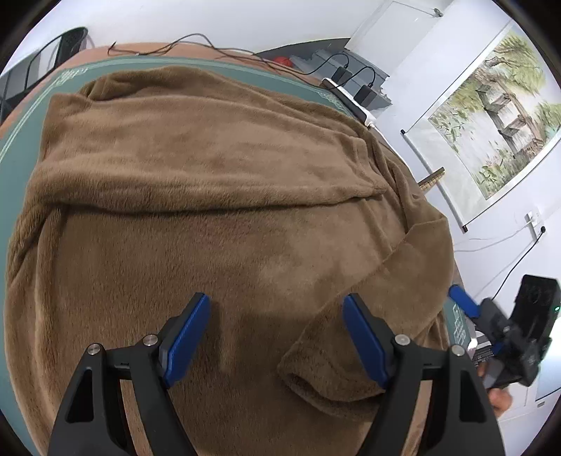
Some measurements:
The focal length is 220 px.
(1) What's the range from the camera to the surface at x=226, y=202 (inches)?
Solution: about 6.2 inches
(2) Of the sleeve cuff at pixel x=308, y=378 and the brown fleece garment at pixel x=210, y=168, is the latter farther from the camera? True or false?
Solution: true
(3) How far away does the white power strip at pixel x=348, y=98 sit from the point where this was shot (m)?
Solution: about 0.545 metres
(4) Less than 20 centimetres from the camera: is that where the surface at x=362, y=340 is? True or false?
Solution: true
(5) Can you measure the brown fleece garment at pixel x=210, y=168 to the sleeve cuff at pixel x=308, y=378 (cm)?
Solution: about 17.8 centimetres
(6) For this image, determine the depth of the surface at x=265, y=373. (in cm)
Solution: about 12.2 centimetres
